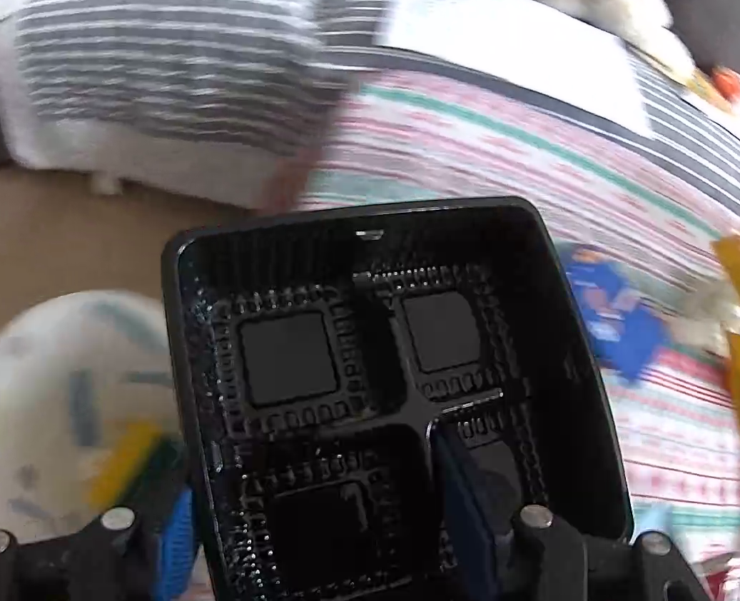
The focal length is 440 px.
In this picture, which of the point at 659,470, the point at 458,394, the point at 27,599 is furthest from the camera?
the point at 659,470

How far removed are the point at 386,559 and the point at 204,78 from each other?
49.9cm

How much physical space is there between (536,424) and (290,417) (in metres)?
0.076

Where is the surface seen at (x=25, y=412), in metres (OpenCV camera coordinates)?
(-0.242, 0.077, 0.232)

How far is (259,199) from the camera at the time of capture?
1.913 ft

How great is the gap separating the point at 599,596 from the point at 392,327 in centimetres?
8.8

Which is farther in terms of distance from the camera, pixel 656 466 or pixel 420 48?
pixel 420 48

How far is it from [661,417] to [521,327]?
0.208 metres

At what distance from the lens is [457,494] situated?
0.298 ft

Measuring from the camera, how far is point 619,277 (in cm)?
28.1

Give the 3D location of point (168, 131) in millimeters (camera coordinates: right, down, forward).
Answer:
(-254, -223, 497)

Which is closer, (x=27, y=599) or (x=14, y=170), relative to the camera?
(x=27, y=599)

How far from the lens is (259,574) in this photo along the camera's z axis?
3.87 inches

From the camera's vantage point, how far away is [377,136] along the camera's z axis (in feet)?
1.094

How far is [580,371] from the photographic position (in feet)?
0.386

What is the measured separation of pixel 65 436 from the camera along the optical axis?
28.2cm

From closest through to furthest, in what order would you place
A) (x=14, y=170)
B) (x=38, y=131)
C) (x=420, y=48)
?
(x=420, y=48), (x=38, y=131), (x=14, y=170)

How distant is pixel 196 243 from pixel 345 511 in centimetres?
8.2

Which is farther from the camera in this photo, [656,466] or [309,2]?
[309,2]

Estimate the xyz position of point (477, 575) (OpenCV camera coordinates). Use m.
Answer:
(0.023, 0.054, 0.073)

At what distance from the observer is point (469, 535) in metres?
0.081

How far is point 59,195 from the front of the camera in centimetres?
62.6

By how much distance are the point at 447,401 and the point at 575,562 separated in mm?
64
